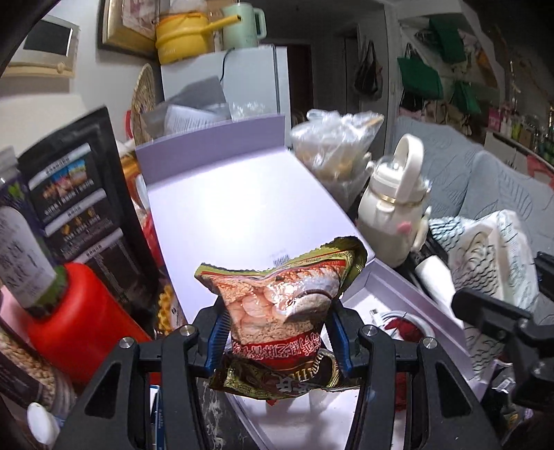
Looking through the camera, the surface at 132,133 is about 32.4 centimetres away.
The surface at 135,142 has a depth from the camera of 34.3 centimetres.
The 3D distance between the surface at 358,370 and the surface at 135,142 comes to 49.0 centimetres.
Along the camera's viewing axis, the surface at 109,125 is 15.0 centimetres out.
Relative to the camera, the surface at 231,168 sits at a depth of 28.1 centimetres.
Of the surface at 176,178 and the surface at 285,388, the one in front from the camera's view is the surface at 285,388.
